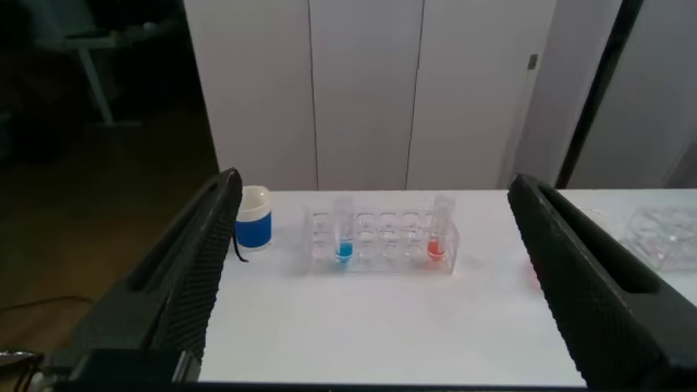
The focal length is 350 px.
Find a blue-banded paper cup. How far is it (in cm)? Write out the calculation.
Pixel: (253, 224)
Edge pixels: (253, 186), (253, 248)
Size in pixels = 248 - 186 = 62 px
True size ~ 10.4 cm
Distance from the camera = focal length * true size / size in pixels = 350 * 10.4 / 62 = 58.7 cm
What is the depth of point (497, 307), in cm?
49.8
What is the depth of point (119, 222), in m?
1.957
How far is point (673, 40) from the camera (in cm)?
136.3
